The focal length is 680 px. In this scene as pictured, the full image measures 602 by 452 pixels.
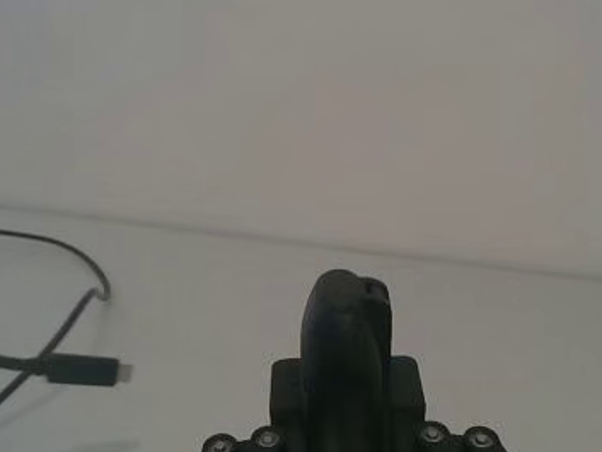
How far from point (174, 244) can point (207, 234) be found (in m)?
0.030

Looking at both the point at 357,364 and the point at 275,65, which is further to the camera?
the point at 275,65

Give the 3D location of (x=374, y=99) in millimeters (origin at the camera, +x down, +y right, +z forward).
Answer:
(-87, 51, 468)

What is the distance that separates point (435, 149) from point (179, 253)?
8.34 inches

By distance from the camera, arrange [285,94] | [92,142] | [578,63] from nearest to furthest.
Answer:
[578,63] → [285,94] → [92,142]

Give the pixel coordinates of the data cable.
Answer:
(86, 372)

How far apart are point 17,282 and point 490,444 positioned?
42.8cm

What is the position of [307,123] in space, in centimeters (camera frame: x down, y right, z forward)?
(-7.3, 0.5, 49.0)

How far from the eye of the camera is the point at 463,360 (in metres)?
0.400

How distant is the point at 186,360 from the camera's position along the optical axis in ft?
1.320

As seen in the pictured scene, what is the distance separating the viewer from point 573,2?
40.8cm

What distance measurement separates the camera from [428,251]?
51.3 centimetres

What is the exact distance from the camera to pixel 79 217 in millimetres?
592

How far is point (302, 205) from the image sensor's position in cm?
52.4

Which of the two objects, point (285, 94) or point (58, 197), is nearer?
point (285, 94)

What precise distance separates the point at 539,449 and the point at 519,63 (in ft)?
0.787

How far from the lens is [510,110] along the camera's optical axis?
1.468 ft

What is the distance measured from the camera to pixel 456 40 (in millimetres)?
435
